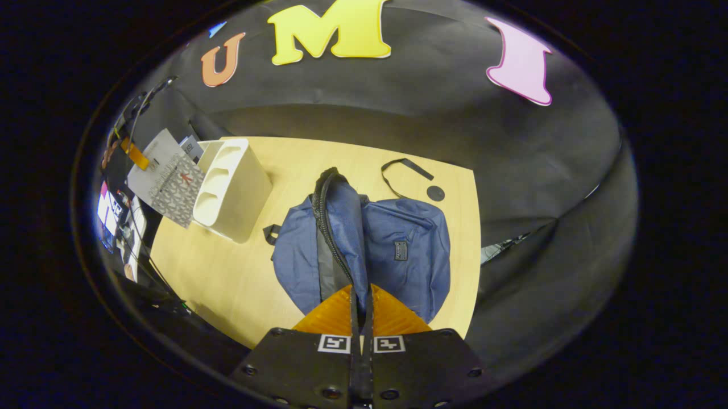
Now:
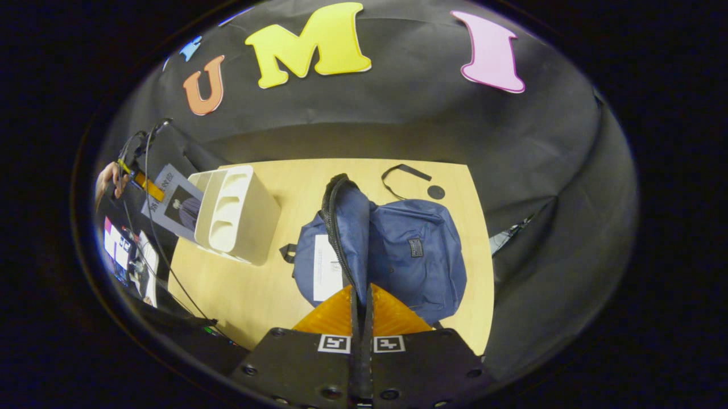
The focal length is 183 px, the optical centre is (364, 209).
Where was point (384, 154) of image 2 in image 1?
[388, 145]
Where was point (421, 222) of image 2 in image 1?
[411, 225]
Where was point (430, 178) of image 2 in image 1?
[432, 177]
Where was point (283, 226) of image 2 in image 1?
[271, 205]
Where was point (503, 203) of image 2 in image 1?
[502, 216]
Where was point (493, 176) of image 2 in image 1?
[497, 186]
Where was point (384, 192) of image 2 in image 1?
[382, 185]
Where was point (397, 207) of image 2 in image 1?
[387, 206]
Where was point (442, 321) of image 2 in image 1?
hidden
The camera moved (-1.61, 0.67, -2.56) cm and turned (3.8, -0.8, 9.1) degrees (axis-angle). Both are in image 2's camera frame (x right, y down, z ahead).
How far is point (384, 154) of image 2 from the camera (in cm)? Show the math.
In image 1: (388, 145)
Lens distortion: too large to triangulate
Estimated depth: about 61.3 cm
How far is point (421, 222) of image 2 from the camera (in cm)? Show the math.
In image 1: (411, 225)
Lens distortion: small
Corrected for the turn = (411, 225) rotated by (-3.8, 0.8, -9.1) degrees = (417, 229)
Disparity in y = 229 - 222 = 7 px, too small to triangulate
Estimated depth: about 43.5 cm
